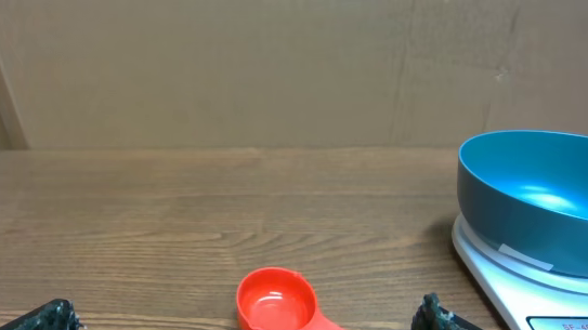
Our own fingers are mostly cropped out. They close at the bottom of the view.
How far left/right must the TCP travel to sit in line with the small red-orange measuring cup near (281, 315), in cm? 2.6 cm right
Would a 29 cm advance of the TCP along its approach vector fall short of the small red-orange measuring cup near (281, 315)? No
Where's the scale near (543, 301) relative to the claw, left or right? Right
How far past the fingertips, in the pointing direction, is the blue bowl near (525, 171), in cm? About 26.6 cm
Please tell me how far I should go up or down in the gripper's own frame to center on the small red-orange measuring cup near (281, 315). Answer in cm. 14.3 cm down
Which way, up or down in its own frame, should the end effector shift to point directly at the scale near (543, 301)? Down
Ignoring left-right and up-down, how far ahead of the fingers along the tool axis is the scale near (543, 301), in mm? About 136 mm
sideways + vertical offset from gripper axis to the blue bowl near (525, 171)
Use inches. 11.3 in right, then 2.5 in down
